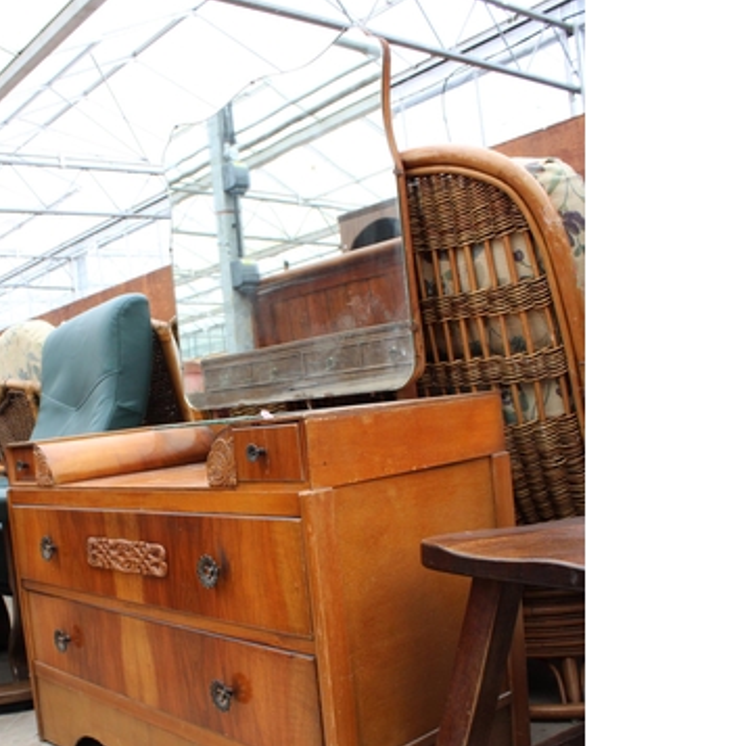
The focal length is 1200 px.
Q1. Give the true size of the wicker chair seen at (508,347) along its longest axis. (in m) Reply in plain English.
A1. At full length, the wicker chair seen at (508,347) measures close to 1.06 meters.

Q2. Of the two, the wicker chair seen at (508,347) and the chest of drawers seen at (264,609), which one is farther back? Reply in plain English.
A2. Of the two, the wicker chair seen at (508,347) and the chest of drawers seen at (264,609), the farther is the wicker chair.

